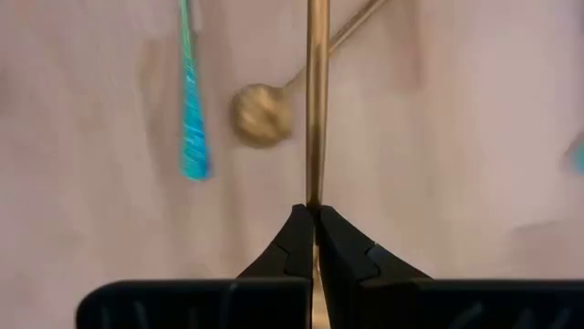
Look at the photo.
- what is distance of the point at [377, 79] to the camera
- Close to 19.3 cm.
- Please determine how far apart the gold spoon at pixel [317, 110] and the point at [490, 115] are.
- It comes to 15.7 cm.
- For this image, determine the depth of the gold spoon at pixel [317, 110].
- Somewhere near 10.3 cm.
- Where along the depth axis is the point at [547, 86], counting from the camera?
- Depth: 19.7 cm.
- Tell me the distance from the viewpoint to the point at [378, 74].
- The depth is 19.2 cm.
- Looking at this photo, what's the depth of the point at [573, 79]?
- 19.8 cm, roughly.
